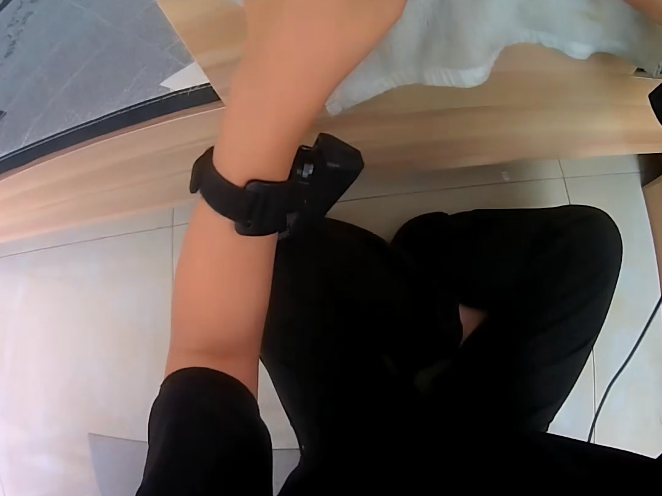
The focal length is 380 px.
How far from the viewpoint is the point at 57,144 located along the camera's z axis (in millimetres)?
324

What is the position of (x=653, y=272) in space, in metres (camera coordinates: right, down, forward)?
(0.661, 0.054, 0.568)

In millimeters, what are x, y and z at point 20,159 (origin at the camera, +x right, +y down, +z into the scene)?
(-359, -101, 322)

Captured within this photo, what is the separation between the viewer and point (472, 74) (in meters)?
0.230

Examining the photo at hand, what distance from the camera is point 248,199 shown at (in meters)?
0.200

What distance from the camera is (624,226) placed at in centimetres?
58.9

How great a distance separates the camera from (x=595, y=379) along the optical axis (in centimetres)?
55.7

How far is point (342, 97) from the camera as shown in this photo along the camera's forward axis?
0.294 meters

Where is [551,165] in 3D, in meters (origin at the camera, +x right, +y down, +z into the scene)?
(0.432, -0.160, 0.642)

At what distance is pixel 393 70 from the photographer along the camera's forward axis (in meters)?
0.270

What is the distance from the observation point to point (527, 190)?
0.629 metres

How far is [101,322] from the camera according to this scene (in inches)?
28.97
